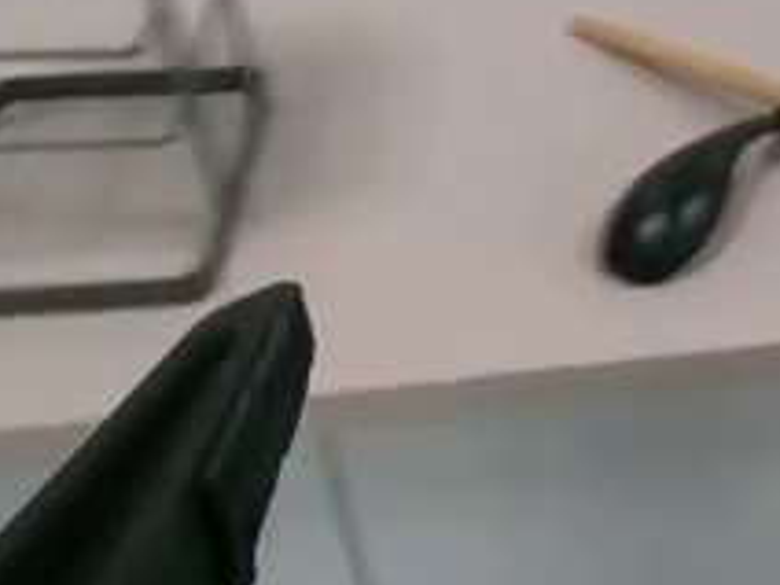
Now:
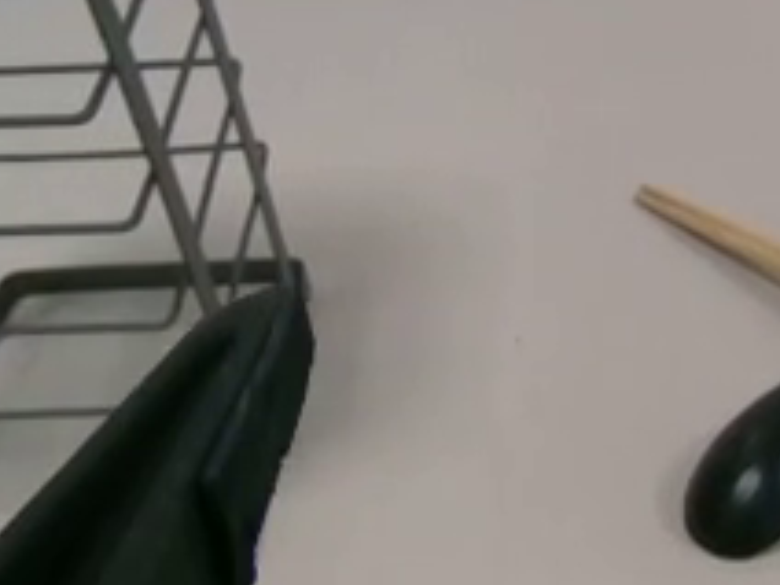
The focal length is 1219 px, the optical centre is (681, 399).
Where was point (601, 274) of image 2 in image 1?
[537, 85]
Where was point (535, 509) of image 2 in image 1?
[468, 252]
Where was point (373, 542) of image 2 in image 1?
[323, 275]
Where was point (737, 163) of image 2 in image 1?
[666, 3]
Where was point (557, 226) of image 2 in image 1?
[499, 50]
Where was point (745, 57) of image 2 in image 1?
out of view
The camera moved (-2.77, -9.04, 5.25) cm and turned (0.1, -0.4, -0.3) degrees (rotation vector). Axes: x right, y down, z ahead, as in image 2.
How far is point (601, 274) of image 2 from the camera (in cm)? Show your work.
Match in image 1: (537, 85)
Lens distortion: small
Corrected for the turn = (537, 85) rotated by (-0.1, 0.4, 0.3) degrees = (547, 87)
Parallax in y = 87 − 274 = -187 px
Pixels from centre = 87 − 399 = -312 px
Depth = (focal length × move down − pixels from centre × move ahead) ÷ parallax = (1219 × (-9.04) − (-312) × 5.25) ÷ (-187) = (-11019.76 − (-1638)) ÷ (-187) = -9381.76 ÷ (-187) = 50.2 cm
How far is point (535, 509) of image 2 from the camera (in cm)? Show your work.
Match in image 1: (468, 252)
Lens distortion: small
Corrected for the turn = (468, 252) rotated by (-0.1, 0.4, 0.3) degrees = (478, 253)
Parallax in y = 253 − 509 = -256 px
Pixels from centre = 253 − 399 = -146 px
Depth = (focal length × move down − pixels from centre × move ahead) ÷ parallax = (1219 × (-9.04) − (-146) × 5.25) ÷ (-256) = (-11019.76 − (-766.5)) ÷ (-256) = -10253.26 ÷ (-256) = 40.1 cm
